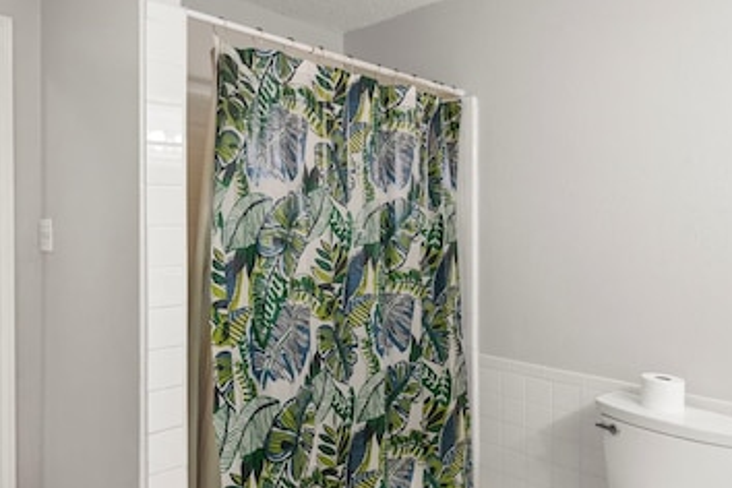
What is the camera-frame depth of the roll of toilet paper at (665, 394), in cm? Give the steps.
Opposite edges: (639, 394), (686, 394)
Physical size across the line of sight ≈ 14.8 cm
Size in the image = 686 − 639 = 47 px
Focal length ≈ 610 px
Depth = focal length × physical size / size in the image = 610 × 14.8 / 47 = 192.1 cm
